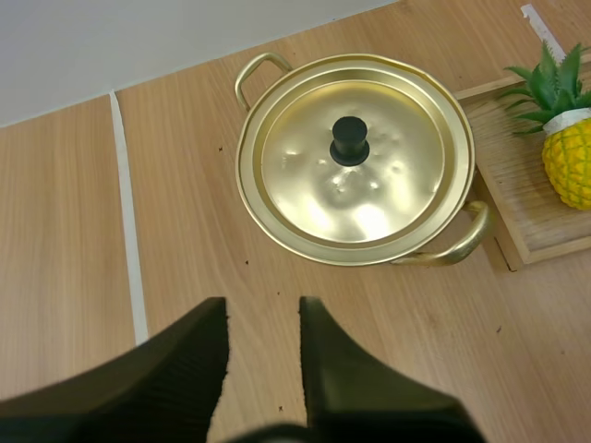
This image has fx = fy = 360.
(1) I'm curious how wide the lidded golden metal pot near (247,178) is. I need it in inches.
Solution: 6.7 inches
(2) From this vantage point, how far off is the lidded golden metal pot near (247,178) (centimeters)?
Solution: 26.9 centimeters
